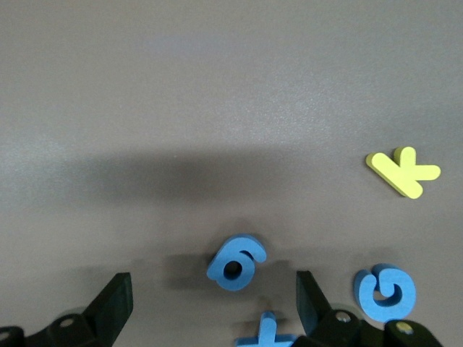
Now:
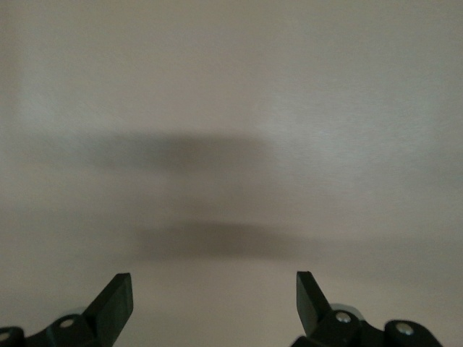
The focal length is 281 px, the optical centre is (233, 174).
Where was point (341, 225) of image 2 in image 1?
[38, 164]
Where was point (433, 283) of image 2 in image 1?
[184, 225]
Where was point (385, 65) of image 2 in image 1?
out of view
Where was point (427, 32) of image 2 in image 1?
out of view
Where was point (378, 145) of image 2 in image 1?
[58, 35]
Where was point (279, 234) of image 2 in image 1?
out of view
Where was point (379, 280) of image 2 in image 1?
[110, 235]
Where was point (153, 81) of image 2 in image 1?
out of view
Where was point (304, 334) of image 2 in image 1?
on the gripper
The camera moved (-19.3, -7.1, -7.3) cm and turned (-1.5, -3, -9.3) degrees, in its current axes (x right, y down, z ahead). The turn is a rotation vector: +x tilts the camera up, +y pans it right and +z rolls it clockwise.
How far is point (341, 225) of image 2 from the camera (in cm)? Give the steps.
Match in image 1: (38, 164)
Lens distortion: small
Corrected for the turn = (38, 164) rotated by (1.5, 3, 9.3) degrees = (63, 128)
Disparity in x = 63 - 341 = -278 px
Pixels from centre = 63 - 233 = -170 px
Depth = (focal length * move right - pixels from centre * move ahead) / disparity = (281 * (-19.3) - (-170) * (-7.3)) / (-278) = (-5423.3 - 1241) / (-278) = -6664.3 / (-278) = 24.0 cm
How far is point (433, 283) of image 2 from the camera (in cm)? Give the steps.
Match in image 1: (184, 225)
Lens distortion: small
Corrected for the turn = (184, 225) rotated by (1.5, 3, 9.3) degrees = (192, 210)
Disparity in x = 192 - 433 = -241 px
Pixels from centre = 192 - 233 = -41 px
Depth = (focal length * move right - pixels from centre * move ahead) / disparity = (281 * (-19.3) - (-41) * (-7.3)) / (-241) = (-5423.3 - 299.3) / (-241) = -5722.6 / (-241) = 23.7 cm
